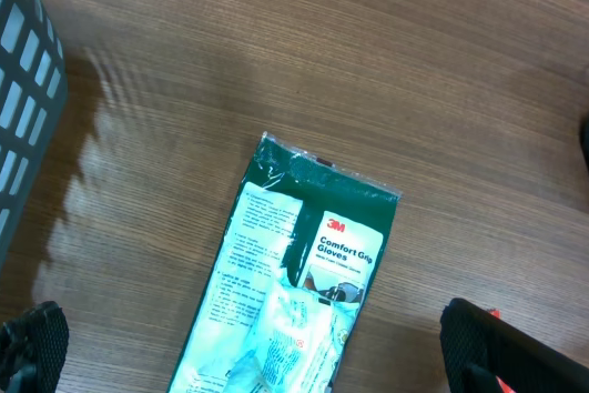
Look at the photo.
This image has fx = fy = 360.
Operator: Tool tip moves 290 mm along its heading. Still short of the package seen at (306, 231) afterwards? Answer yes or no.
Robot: no
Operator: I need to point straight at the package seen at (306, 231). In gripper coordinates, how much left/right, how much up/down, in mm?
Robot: 43 mm to the right, 88 mm down
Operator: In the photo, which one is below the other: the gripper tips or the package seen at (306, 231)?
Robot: the gripper tips
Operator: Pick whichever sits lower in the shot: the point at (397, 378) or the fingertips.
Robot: the point at (397, 378)
